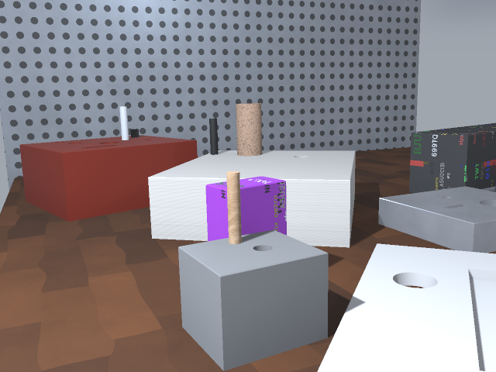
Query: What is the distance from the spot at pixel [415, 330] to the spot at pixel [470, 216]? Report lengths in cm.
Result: About 18.8 cm.
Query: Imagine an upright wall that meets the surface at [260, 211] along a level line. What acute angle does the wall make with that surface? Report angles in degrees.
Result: About 0°.
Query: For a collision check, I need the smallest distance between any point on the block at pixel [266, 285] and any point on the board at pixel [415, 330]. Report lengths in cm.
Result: About 0.6 cm.
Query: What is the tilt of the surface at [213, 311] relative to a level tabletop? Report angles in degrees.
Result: About 90°.
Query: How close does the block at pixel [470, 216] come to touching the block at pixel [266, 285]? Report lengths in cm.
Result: About 17.8 cm.
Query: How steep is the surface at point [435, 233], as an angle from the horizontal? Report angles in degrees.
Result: About 90°.
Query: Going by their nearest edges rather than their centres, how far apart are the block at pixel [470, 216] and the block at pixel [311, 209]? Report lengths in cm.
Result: About 2.6 cm.
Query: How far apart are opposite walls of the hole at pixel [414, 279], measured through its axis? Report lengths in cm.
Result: About 2.7 cm.
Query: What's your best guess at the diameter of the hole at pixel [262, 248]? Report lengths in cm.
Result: About 1.1 cm.
